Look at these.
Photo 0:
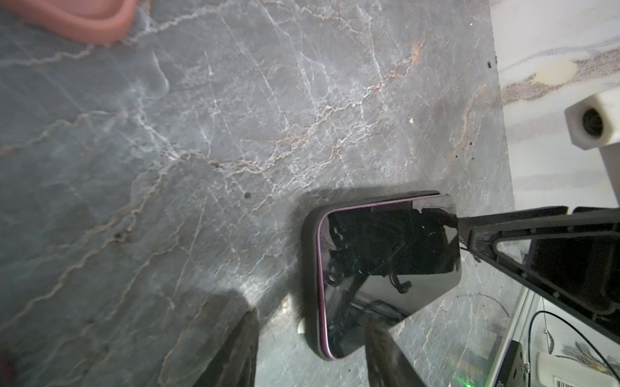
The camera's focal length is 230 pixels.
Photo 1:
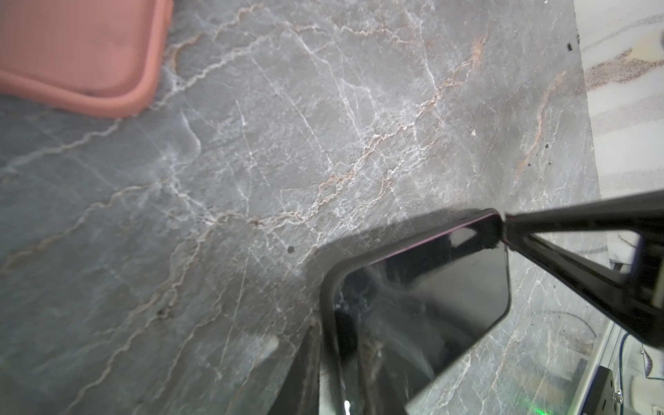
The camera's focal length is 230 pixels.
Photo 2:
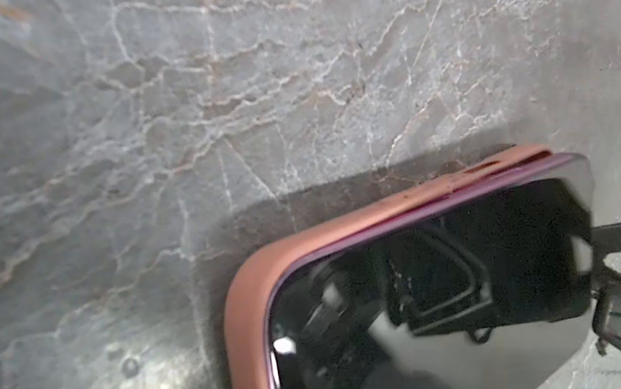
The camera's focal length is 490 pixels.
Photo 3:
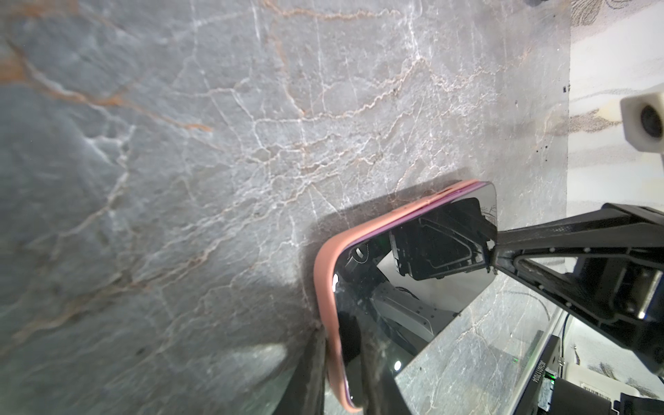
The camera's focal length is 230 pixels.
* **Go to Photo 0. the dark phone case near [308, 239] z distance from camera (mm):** 112
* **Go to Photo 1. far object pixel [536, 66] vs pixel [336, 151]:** pixel [536, 66]
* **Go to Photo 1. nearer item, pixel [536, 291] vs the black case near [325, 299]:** black case near [325, 299]
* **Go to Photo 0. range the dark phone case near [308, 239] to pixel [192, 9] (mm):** 104
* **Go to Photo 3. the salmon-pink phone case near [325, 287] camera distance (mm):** 88
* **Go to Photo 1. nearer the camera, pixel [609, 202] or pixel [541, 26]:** pixel [609, 202]
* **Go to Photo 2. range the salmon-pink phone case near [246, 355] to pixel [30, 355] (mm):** 37
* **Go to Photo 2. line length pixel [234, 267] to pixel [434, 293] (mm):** 53
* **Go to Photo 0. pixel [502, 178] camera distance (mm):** 334
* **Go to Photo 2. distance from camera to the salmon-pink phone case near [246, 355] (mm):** 96
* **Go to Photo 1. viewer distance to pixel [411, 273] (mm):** 122
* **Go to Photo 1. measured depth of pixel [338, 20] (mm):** 111
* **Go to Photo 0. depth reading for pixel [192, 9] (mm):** 91
